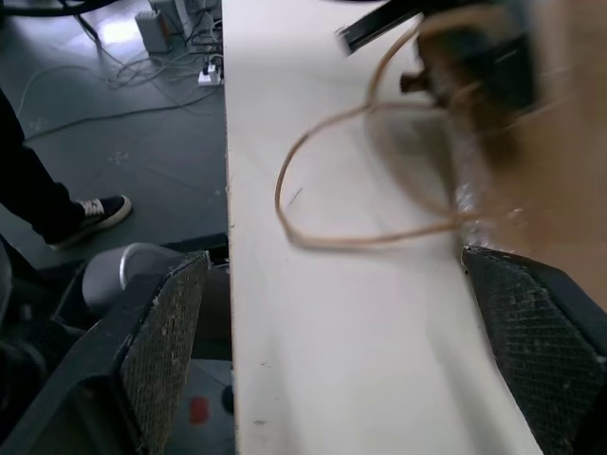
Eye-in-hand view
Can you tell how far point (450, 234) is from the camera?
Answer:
20.3 cm
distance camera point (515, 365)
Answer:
7.8 cm
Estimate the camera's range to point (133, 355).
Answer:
6.1 cm
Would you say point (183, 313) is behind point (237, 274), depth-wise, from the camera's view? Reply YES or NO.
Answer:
NO
